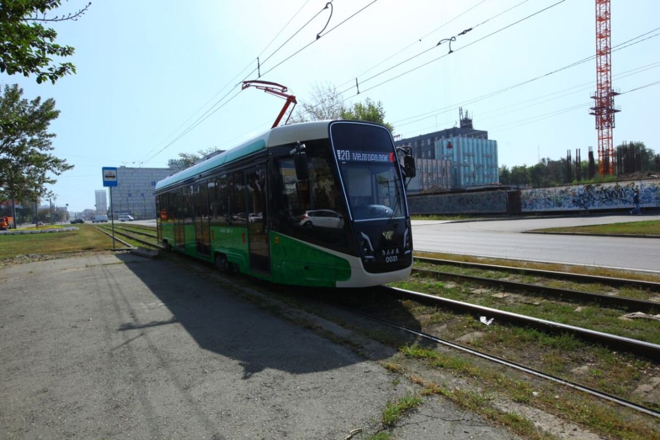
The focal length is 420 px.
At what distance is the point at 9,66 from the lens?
24.7 feet

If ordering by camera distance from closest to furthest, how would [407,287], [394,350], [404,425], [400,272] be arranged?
[404,425] → [394,350] → [400,272] → [407,287]

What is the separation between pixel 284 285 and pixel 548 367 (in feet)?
19.4

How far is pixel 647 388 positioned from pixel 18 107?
26.4 m

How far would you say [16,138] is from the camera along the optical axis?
20859mm

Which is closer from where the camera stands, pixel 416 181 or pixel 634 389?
pixel 634 389

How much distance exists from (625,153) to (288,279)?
6774 cm

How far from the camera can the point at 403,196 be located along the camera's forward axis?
751 centimetres

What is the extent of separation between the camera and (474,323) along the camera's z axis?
6059mm

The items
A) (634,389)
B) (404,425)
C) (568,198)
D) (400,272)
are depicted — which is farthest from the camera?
(568,198)

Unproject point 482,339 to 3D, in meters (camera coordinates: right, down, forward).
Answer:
(1.97, 1.55, 5.45)

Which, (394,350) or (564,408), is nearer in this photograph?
(564,408)

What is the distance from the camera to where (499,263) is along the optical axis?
11062mm

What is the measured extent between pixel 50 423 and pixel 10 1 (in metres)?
7.17

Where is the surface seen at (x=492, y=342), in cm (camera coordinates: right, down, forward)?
(207, 156, 534)

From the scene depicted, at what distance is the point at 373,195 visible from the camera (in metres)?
7.17

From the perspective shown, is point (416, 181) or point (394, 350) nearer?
point (394, 350)

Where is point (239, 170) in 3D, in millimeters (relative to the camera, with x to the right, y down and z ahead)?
(-2010, -1106, 9328)

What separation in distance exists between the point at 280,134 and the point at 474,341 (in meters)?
4.82

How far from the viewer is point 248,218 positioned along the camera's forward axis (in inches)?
350

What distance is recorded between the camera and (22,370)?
489 centimetres

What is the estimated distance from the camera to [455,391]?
12.8 ft

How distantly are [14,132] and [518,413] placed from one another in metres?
10.8
